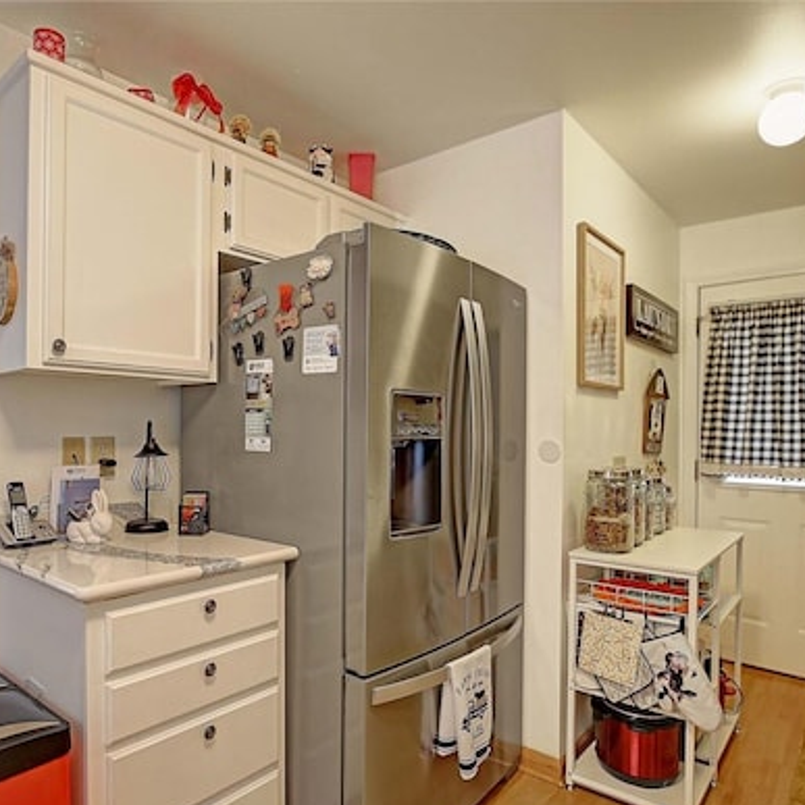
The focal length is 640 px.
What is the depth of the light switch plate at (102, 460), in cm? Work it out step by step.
Edge pixels: (105, 435), (105, 478)
Actual size ≈ 14.2 cm
Size in the image = 478 - 435 = 43 px
Distance from the camera = focal length × actual size / size in the image = 640 × 14.2 / 43 = 211.3 cm
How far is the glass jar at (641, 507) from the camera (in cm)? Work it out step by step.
Edge pixels: (639, 469), (641, 544)
Actual size ≈ 29.4 cm
Size in the image = √((641 - 639)² + (544 - 469)²) = 75 px
Distance from the camera = focal length × actual size / size in the image = 640 × 29.4 / 75 = 250.9 cm
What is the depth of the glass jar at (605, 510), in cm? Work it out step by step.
Edge pixels: (610, 468), (610, 553)
Actual size ≈ 31.5 cm
Size in the image = 553 - 468 = 85 px
Distance from the camera = focal length × actual size / size in the image = 640 × 31.5 / 85 = 237.2 cm
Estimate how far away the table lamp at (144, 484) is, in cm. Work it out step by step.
Edge pixels: (149, 419), (147, 533)
Actual size ≈ 38.0 cm
Size in the image = √((149 - 147)² + (533 - 419)²) = 114 px
Distance from the camera = focal length × actual size / size in the image = 640 × 38.0 / 114 = 213.3 cm
